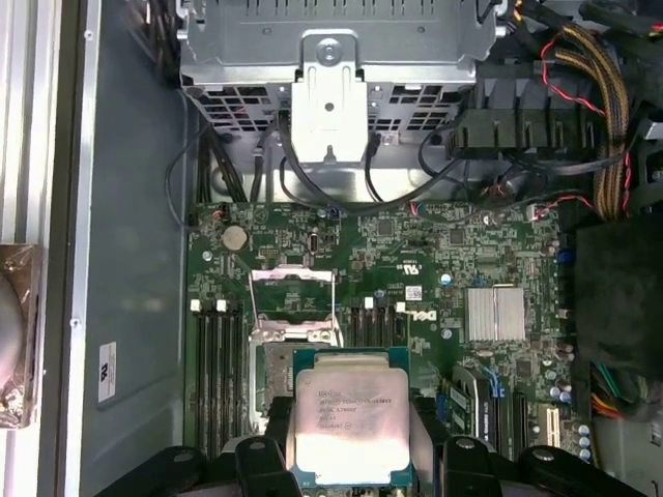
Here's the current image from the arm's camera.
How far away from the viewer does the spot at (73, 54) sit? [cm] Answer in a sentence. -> From where the picture was taken, the spot at (73, 54) is about 19.6 centimeters away.
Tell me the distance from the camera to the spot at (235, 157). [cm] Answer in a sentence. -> The camera depth at the spot at (235, 157) is 36.2 centimeters.
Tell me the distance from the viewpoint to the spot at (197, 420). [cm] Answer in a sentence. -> Relative to the camera, the spot at (197, 420) sits at a depth of 32.5 centimeters.
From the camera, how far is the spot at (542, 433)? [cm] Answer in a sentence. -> The spot at (542, 433) is at a depth of 31.5 centimeters.
